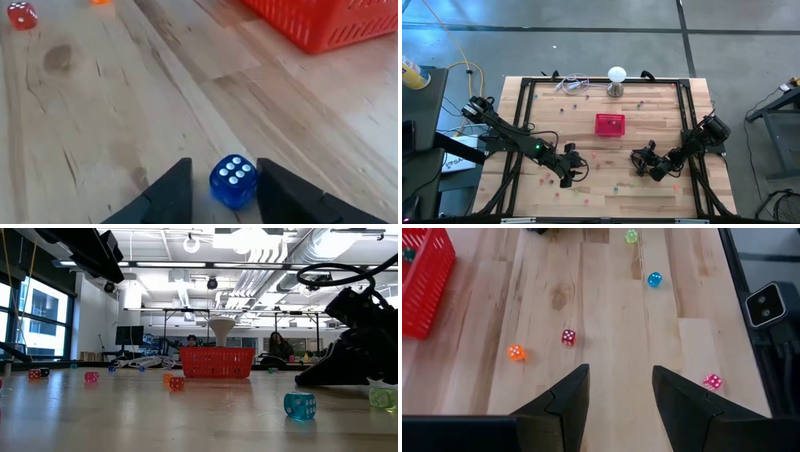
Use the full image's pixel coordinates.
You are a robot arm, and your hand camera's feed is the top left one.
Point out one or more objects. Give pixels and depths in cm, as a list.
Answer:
- blue die (232, 180): 8.8 cm

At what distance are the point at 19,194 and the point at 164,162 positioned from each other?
0.05 meters

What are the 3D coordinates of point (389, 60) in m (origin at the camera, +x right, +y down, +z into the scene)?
(0.109, -0.029, 0.155)

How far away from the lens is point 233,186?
0.09 metres

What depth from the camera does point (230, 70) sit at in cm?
13.9

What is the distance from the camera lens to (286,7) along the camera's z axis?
0.16 metres

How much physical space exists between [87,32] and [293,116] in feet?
0.40

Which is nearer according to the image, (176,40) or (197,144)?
(197,144)

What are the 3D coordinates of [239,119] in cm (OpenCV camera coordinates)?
(1.7, 0.3, 11.7)

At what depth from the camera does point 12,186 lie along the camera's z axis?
9.2cm

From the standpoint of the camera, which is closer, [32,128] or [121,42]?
[32,128]

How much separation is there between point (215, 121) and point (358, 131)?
61 mm

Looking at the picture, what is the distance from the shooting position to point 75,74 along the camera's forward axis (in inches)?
5.26

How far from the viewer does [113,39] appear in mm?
155

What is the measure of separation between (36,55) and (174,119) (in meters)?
0.09

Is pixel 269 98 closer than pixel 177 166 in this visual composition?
No

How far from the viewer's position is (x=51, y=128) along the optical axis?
0.11 metres

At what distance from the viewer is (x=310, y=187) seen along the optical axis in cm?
7.7
